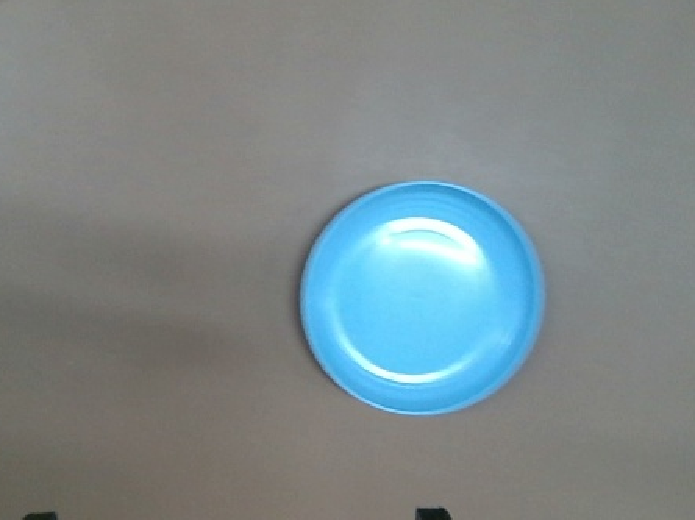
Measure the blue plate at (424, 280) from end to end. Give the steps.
True span ≈ 20.1 cm
Edges: (302, 283), (540, 312)
Span in pixels = √((540 − 302)² + (312 − 283)²) = 240 px
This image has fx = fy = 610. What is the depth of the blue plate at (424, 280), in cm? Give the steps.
Depth = focal length × true span / span in pixels = 610 × 20.1 / 240 = 51.1 cm
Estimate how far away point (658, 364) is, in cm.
52.6
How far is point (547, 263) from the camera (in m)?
0.517
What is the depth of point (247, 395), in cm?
54.5
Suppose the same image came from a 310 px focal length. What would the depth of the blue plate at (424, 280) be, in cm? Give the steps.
Depth = focal length × true span / span in pixels = 310 × 20.1 / 240 = 26.0 cm
